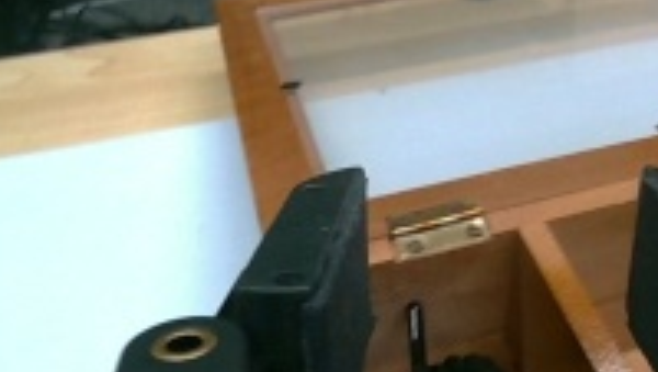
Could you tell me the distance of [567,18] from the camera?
0.32 m

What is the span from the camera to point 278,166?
22.1 cm

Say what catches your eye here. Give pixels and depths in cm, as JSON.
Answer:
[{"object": "brass hinge", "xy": [435, 225], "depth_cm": 18.6}]

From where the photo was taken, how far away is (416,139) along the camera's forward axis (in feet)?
0.90

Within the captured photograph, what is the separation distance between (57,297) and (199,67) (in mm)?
150

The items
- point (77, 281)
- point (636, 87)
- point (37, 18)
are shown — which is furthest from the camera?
point (37, 18)

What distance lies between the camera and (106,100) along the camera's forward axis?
35.1cm

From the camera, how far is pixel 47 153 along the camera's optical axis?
303 millimetres

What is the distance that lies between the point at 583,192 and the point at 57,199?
192 millimetres

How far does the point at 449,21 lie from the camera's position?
321mm

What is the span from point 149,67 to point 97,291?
15.1cm

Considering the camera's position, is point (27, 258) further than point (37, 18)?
No

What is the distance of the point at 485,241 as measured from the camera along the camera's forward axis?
0.18 meters

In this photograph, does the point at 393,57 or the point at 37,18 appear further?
the point at 37,18

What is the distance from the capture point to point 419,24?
321 mm

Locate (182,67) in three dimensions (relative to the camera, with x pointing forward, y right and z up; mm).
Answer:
(364, -67, 55)

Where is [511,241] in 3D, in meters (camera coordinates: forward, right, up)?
(0.182, 0.048, -0.014)

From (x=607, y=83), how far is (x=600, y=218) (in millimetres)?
118
